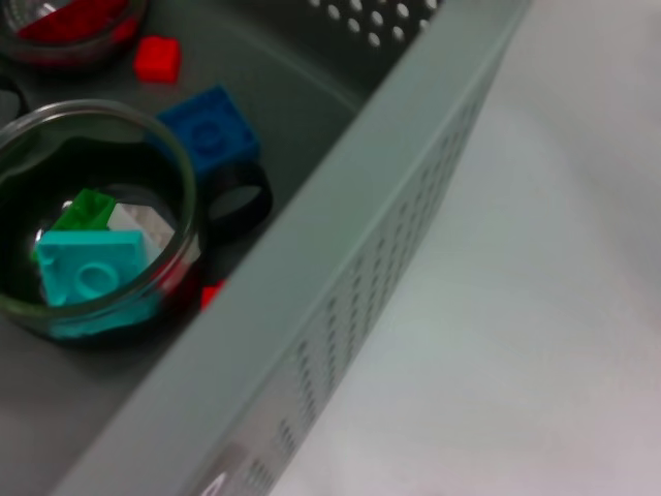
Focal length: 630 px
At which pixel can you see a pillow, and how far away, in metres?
I don't see a pillow.
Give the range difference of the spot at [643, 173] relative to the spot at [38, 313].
Approx. 0.084m
